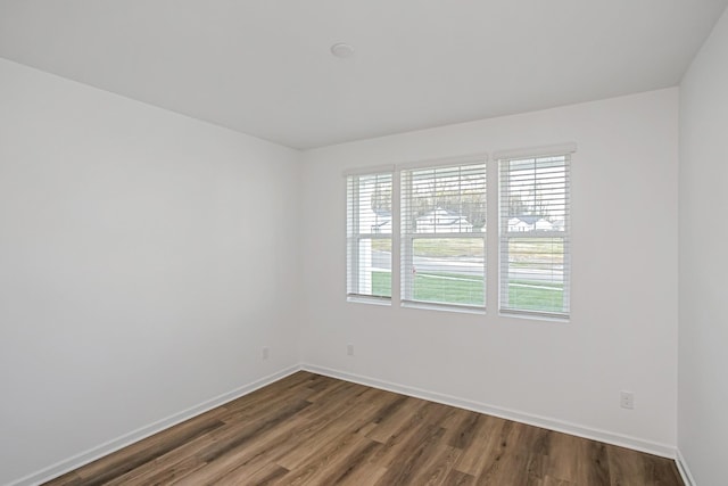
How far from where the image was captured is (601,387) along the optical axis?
2.77m

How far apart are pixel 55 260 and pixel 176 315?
38.0 inches

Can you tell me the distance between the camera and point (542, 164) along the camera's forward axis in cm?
302

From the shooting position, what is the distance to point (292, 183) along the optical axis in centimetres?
428

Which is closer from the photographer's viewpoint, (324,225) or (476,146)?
(476,146)

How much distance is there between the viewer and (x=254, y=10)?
1714 mm

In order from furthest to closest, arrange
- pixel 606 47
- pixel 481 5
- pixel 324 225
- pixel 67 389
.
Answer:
pixel 324 225, pixel 67 389, pixel 606 47, pixel 481 5

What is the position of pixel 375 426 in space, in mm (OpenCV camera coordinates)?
(97, 1491, 3006)

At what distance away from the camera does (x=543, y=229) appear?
3.02m

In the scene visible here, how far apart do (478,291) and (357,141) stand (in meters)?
1.99

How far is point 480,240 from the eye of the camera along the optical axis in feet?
10.9

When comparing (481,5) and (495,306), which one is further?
(495,306)

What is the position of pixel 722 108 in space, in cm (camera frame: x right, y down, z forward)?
(169, -63, 174)

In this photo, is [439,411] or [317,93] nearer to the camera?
[317,93]

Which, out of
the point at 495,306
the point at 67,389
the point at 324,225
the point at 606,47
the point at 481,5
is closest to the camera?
the point at 481,5

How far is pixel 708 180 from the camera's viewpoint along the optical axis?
194 cm

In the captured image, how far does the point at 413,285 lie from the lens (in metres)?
3.71

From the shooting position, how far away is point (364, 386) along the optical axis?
3.84 m

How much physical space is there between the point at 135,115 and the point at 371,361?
3.04 metres

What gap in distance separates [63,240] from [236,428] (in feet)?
6.13

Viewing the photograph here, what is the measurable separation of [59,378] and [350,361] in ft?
8.10

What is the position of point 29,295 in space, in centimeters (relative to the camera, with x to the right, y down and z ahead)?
(-205, 32, 226)

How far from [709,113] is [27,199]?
390cm
